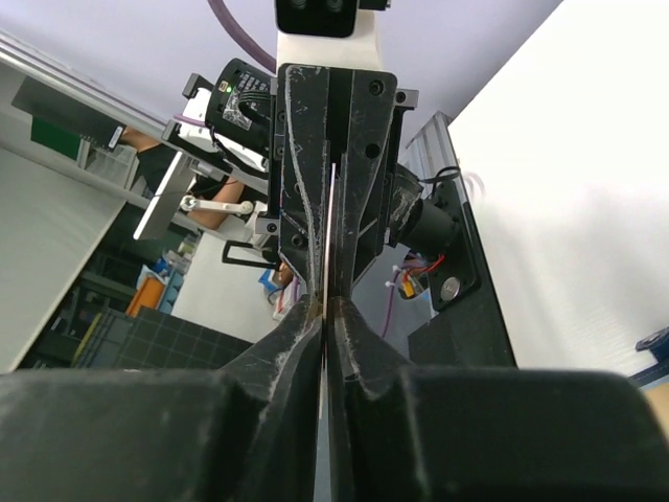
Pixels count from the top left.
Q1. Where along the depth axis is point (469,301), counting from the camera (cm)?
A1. 44

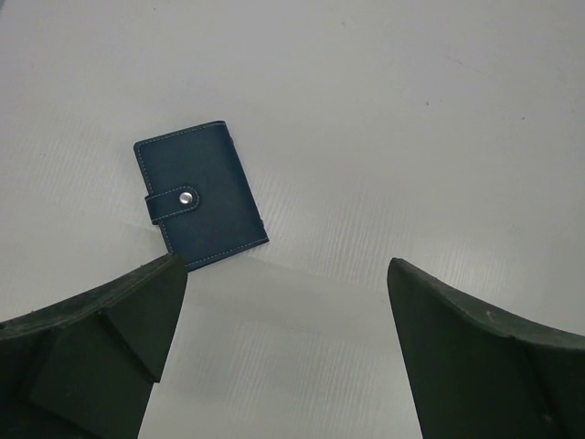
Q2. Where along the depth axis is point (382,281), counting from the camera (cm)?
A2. 32

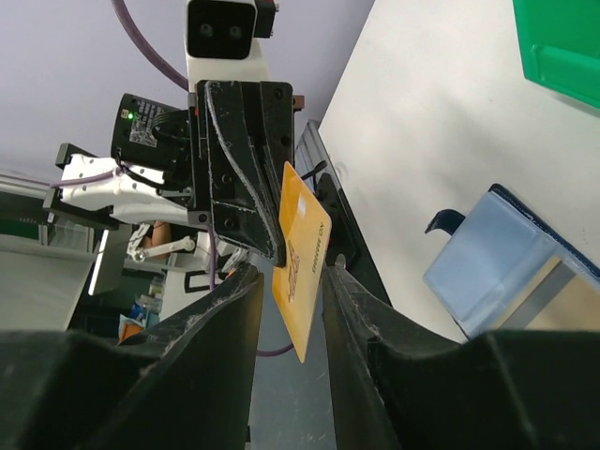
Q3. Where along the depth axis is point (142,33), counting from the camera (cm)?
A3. 61

